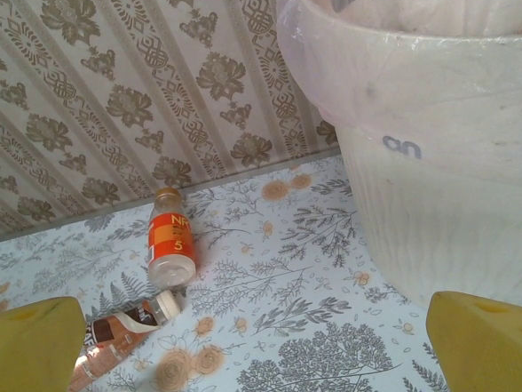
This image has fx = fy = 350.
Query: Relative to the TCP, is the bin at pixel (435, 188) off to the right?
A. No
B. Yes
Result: B
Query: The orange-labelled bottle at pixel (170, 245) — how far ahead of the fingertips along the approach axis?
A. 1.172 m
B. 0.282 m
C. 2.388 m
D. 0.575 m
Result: B
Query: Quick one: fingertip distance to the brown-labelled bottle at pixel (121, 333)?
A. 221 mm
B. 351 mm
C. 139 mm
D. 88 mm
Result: B
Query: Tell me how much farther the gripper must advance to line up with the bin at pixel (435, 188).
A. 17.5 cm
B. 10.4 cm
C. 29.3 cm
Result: B
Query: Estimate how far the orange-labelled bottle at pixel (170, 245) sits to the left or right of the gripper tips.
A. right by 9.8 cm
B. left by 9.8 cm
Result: B
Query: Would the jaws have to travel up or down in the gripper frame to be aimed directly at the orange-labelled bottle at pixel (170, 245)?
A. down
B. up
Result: A
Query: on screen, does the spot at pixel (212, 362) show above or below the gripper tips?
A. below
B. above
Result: A
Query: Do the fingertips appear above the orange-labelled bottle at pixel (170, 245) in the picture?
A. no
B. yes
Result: A
